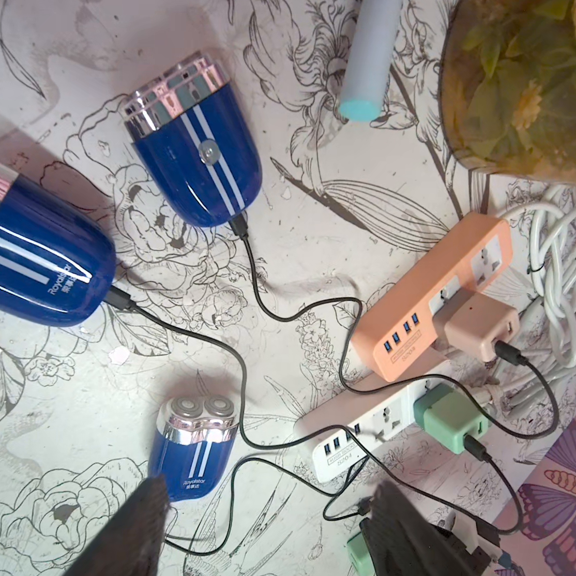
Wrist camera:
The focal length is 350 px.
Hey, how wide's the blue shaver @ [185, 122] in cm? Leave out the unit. 5.3
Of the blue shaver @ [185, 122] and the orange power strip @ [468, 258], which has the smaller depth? blue shaver
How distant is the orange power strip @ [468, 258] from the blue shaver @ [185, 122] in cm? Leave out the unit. 24.4
